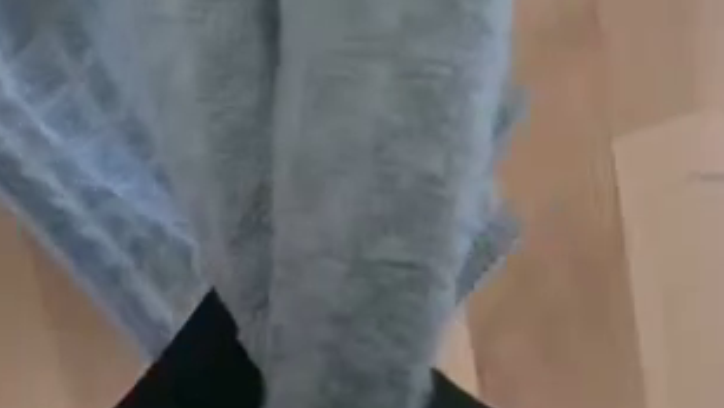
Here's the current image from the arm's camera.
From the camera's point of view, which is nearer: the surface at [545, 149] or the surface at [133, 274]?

The surface at [133, 274].

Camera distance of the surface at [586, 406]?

~20.9 centimetres.

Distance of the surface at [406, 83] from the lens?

~7.5 centimetres.

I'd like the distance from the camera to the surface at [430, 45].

~7.5 centimetres.

